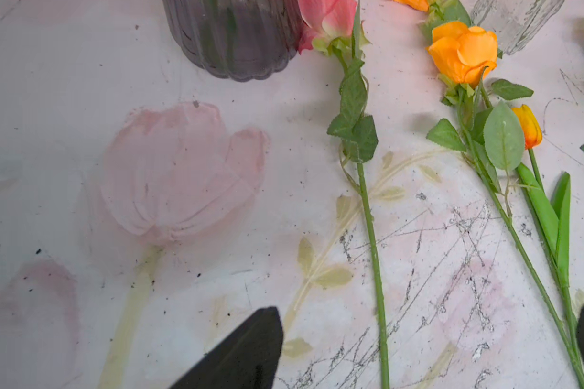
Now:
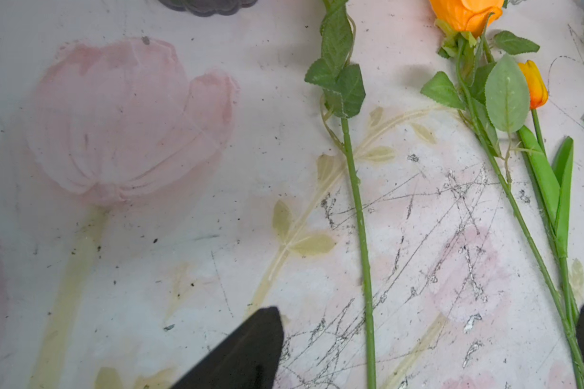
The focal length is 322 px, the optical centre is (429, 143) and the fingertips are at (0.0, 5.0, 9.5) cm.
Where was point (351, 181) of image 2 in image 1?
[366, 219]
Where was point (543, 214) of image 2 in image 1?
[544, 246]
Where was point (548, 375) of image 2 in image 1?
out of view
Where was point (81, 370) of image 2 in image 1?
out of view
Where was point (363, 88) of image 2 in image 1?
[376, 136]
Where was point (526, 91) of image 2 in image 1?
[521, 133]
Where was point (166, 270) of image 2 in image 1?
[207, 301]
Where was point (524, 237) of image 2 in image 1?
[527, 268]
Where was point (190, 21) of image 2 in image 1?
[232, 86]
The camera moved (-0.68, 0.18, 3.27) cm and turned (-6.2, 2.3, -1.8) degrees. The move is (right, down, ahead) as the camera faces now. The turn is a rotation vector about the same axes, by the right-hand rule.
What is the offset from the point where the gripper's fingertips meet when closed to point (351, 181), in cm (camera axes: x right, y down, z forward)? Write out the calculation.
Same point in image 1: (366, 219)
Lens distortion: small
With the camera's turn undone = (366, 219) rotated by (6.2, -2.3, 1.8) degrees = (352, 181)
Shift in x = 352 - 351 = 1 px, too small to triangulate
Depth by eye: about 24.4 cm
Right of the camera: about -5.9 cm
Down from the camera: about 2.7 cm
From the fingertips = (right, down, depth) - fingertips = (-5.9, 2.7, 24.4) - (0.0, 5.0, 9.5) = (-5.9, -2.3, 14.9) cm
If I closed now, would that point be between the fingertips? no
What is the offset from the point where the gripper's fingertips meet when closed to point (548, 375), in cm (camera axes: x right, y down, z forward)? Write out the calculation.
Same point in image 1: out of view, so can't triangulate
Depth by eye: about 26.2 cm
Right of the camera: about 9.7 cm
Down from the camera: about 17.7 cm
From the fingertips = (right, down, depth) - fingertips = (9.7, 17.7, 26.2) - (0.0, 5.0, 9.5) = (9.7, 12.7, 16.7) cm
If I closed now, would that point be between the fingertips? no
